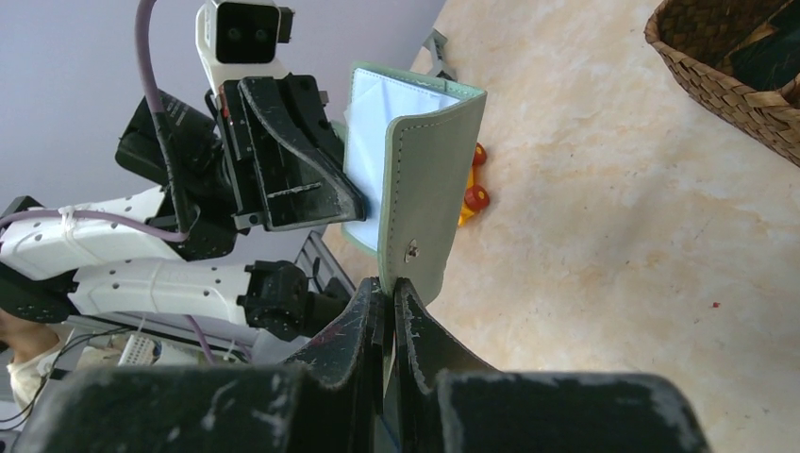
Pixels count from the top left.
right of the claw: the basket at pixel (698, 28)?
Yes
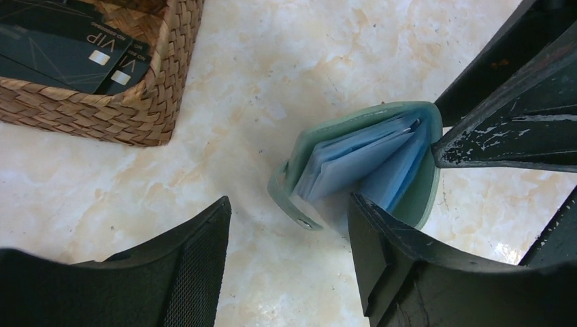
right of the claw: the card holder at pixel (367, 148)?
Yes
